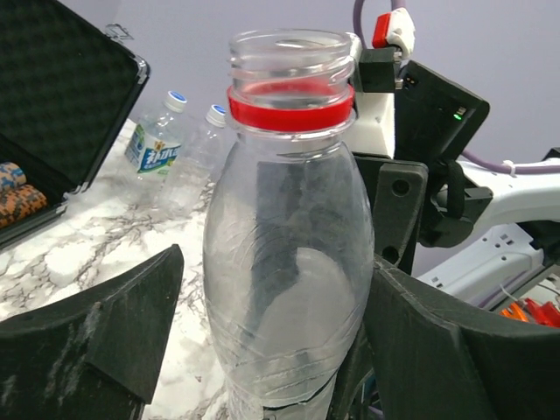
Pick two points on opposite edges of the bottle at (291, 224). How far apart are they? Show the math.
Physical span: about 4.7 cm
Edge pixels: (206, 224), (371, 224)
Span in the image = 371 - 206 = 165 px
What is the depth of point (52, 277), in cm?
40.6
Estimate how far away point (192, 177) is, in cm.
58.0
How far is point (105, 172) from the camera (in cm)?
60.0
